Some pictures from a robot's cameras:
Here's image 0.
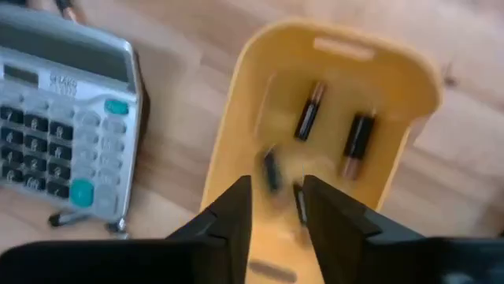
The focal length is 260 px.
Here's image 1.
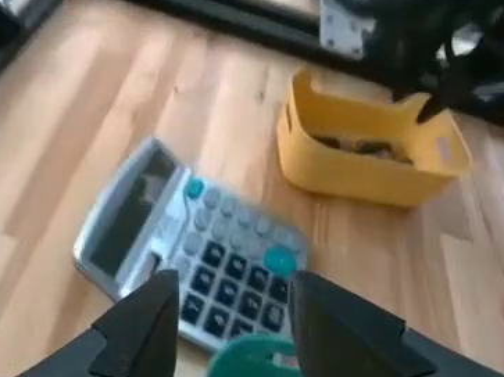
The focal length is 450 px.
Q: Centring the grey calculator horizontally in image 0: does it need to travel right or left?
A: Right
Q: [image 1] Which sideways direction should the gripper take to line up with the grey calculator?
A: Left
